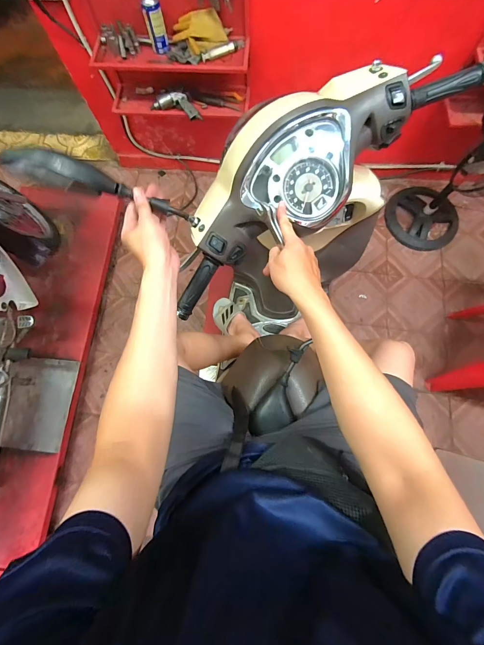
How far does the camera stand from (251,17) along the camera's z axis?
3.511ft

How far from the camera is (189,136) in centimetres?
163.8

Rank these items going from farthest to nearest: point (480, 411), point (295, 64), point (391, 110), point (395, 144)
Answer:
point (395, 144) → point (480, 411) → point (295, 64) → point (391, 110)

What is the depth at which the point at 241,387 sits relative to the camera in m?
0.696

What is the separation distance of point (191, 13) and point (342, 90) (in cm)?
101.3

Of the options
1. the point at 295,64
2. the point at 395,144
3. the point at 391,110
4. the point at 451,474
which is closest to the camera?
the point at 391,110

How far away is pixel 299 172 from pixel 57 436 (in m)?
1.585

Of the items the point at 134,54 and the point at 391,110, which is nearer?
the point at 391,110

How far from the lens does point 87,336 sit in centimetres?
154.9

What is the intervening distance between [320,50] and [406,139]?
2.308ft

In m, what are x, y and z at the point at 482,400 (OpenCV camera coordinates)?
(1.157, 0.366, 1.478)

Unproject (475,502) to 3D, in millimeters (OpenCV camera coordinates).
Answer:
(737, 563, 992)

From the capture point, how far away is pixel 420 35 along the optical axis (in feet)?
3.621

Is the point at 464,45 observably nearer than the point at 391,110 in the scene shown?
No

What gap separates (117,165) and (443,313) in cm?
206.3

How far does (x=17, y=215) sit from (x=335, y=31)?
5.224 feet

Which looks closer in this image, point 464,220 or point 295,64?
point 295,64

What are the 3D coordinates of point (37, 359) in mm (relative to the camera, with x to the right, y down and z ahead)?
(-895, 158, 1370)

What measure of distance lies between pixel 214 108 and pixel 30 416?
1.584 metres

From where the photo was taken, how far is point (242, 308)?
3.949 ft

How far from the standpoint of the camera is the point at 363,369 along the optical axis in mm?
378

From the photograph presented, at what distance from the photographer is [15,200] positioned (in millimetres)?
1432

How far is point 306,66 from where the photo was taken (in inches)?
49.01
